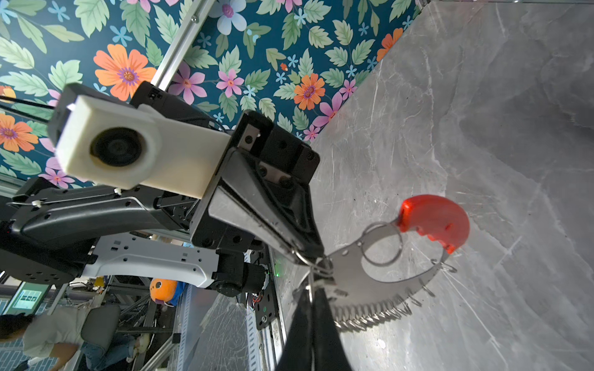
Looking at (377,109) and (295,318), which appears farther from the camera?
(377,109)

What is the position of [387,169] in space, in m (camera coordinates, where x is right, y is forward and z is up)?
(0.184, 0.411, 0.030)

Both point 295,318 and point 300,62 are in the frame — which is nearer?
point 295,318

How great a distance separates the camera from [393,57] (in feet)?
1.711

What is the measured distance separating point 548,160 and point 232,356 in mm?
697

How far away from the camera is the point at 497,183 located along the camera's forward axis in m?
0.271

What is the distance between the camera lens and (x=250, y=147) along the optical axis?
0.551ft

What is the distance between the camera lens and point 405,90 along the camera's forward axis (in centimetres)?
44.8

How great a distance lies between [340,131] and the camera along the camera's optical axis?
0.567 metres

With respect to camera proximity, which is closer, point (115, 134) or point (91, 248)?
point (115, 134)

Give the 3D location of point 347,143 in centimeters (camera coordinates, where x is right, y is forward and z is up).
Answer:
(13.2, 52.8, 10.2)

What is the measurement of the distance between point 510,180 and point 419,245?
5.63 inches

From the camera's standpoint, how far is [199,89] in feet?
1.865

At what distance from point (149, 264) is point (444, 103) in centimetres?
59.5

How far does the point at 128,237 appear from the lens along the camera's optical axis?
0.394m

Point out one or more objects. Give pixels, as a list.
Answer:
- larger ring (382, 245)

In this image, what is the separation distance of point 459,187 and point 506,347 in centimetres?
18.6

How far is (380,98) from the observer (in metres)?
0.498
